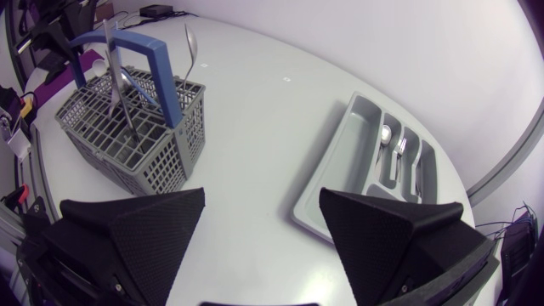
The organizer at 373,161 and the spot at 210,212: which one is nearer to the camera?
The spot at 210,212.
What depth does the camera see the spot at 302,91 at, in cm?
48.7 cm.
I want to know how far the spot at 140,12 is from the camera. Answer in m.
0.817 m.
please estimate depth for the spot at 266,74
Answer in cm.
51.1 cm.
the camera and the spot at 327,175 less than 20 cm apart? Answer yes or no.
No.
